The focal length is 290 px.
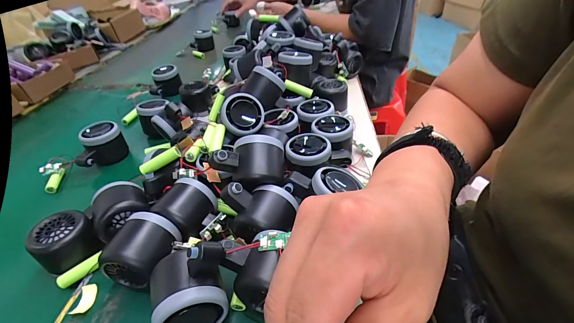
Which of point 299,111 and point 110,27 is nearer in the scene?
point 299,111

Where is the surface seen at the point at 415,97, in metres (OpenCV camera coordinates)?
(0.849, -0.421, 1.885)

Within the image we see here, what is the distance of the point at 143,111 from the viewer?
1.640ft

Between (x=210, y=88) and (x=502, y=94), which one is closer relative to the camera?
(x=502, y=94)

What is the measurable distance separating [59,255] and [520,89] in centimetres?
44.9

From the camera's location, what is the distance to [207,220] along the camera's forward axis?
30.9 cm

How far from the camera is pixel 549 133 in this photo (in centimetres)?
16.6

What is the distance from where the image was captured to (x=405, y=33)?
930 mm

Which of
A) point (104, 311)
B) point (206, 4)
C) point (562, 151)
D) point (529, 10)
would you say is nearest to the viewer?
point (562, 151)

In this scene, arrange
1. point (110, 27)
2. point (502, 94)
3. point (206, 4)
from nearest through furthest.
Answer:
point (502, 94) → point (110, 27) → point (206, 4)

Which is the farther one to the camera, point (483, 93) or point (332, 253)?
point (483, 93)

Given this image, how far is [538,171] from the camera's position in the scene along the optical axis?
166 mm

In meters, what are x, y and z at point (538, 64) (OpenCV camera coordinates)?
(0.174, -0.067, 0.197)

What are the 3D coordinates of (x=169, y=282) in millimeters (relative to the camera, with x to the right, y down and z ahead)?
(-95, 98, 232)

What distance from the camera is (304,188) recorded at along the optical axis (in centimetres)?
30.7

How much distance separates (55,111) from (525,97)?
2.845 ft

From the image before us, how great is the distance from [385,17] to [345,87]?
1.441 ft

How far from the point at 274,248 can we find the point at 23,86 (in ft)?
2.430

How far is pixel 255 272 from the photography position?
9.03 inches

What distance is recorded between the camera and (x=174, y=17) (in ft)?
4.216

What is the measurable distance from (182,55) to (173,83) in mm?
300

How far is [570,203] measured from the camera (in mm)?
144

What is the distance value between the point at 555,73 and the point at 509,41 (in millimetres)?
44
